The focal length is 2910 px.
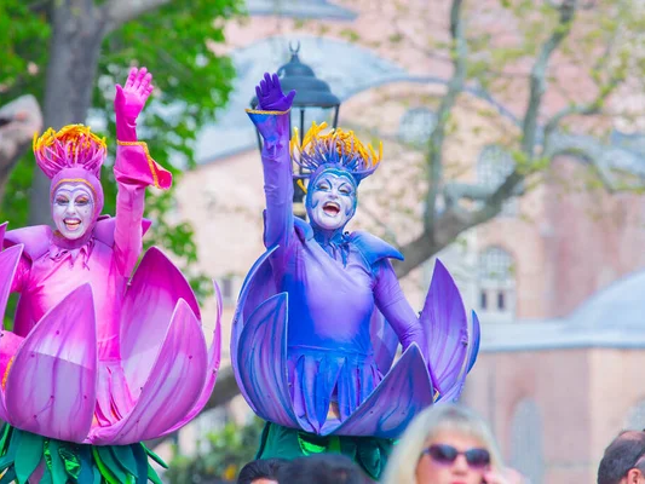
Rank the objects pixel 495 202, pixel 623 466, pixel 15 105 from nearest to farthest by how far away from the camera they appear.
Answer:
1. pixel 623 466
2. pixel 15 105
3. pixel 495 202

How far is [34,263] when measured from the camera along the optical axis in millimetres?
12030

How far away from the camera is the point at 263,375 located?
11.5 metres

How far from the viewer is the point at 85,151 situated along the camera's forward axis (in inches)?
484

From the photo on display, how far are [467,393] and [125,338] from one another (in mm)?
63565

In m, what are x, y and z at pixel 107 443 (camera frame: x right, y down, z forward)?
(-0.86, 0.80, 11.60)

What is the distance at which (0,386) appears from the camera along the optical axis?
450 inches

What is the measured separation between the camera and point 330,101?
615 inches

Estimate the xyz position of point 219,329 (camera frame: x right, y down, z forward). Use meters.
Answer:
(-0.43, 0.36, 12.02)

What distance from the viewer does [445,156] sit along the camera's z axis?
45.9 metres

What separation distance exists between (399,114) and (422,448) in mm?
62714

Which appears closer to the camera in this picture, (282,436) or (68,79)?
(282,436)

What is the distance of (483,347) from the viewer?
7430 cm

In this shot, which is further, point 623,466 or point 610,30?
point 610,30

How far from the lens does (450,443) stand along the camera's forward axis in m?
7.73

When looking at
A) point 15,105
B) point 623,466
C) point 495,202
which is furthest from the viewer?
point 495,202

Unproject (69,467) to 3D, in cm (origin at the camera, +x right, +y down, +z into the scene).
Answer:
(-101, 90, 1155)

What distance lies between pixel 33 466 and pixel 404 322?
1746mm

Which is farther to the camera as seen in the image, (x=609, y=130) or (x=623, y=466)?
(x=609, y=130)

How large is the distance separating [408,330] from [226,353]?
55660 mm

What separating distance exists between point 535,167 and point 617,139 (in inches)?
292

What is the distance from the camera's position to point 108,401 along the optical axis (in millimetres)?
11702

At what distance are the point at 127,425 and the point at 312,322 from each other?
0.90 m
